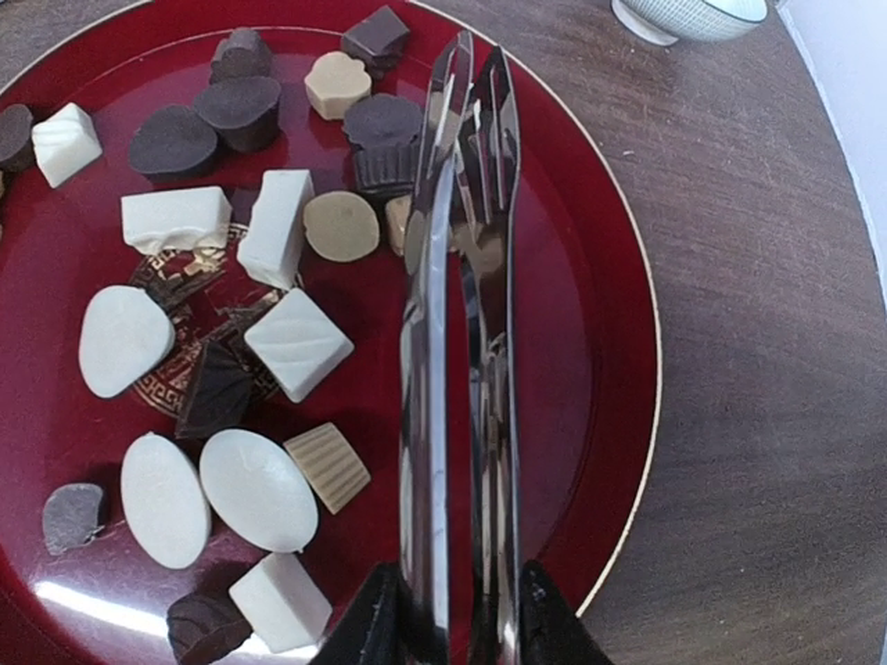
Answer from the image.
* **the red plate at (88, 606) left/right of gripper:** left
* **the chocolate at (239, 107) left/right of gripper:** left
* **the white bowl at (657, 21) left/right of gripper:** right
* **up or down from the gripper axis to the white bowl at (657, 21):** up
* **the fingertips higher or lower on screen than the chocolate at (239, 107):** lower
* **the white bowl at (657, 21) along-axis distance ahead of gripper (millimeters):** 186
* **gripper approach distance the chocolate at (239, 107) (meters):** 0.099
